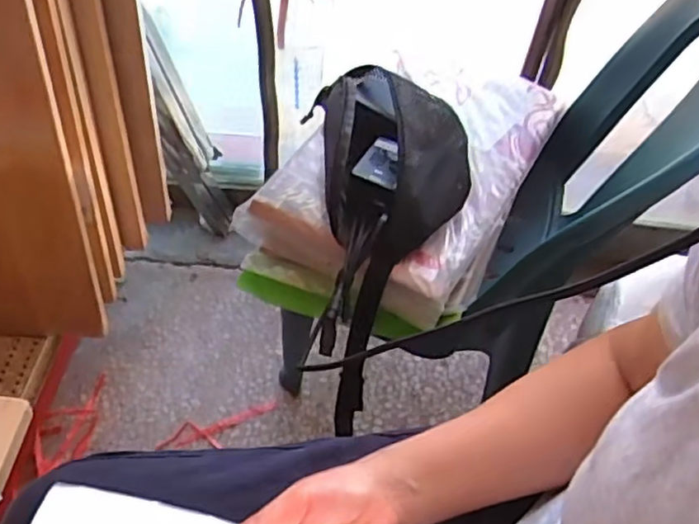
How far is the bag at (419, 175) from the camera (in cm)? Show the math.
Edges: (386, 69), (386, 256)
Physical size ≈ 20.7 cm
Size in the image = 256 − 69 = 187 px
Focal length ≈ 650 px
Depth = focal length × physical size ÷ size in the image = 650 × 20.7 ÷ 187 = 72.0 cm
